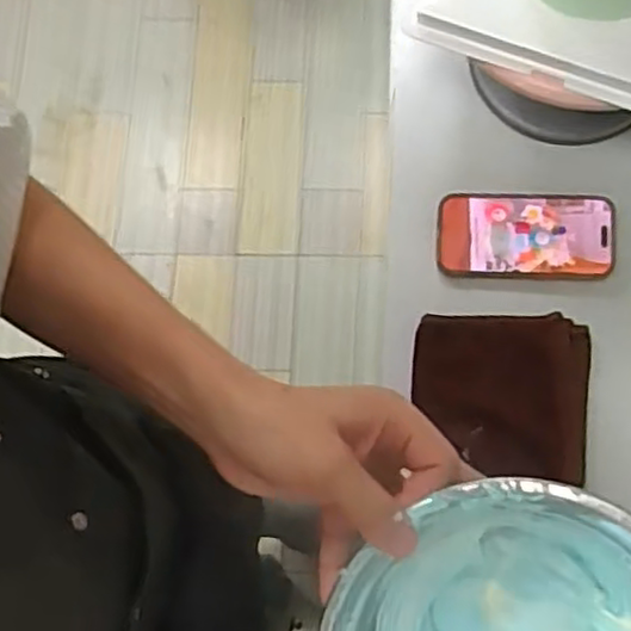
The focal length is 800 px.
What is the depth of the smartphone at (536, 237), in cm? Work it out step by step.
Edge pixels: (436, 236), (615, 240)
Actual size across the view ≈ 15.5 cm
Size in the image = √((615 - 436)² + (240 - 236)²) = 179 px
Depth = focal length · actual size / size in the image = 800 · 15.5 / 179 = 69.3 cm
